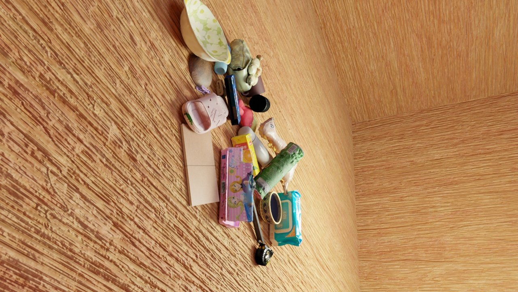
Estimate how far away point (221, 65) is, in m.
1.181
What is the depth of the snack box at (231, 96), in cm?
117.8
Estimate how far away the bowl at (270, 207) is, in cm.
130.2
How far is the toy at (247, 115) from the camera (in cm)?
128.5
